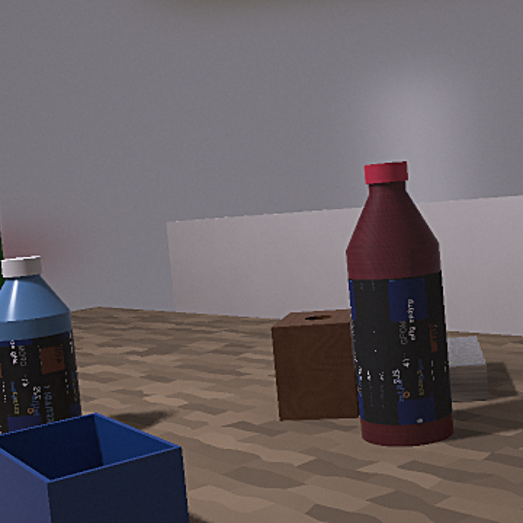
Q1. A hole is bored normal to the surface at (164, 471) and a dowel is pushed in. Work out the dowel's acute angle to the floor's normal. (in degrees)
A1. 90

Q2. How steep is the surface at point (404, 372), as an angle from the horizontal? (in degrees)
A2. 90

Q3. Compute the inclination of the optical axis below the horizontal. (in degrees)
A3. 4

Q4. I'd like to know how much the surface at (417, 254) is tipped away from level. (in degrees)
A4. 89

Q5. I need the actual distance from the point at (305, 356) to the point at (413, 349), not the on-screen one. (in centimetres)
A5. 11.8

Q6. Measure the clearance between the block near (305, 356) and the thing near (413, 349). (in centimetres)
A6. 2.8

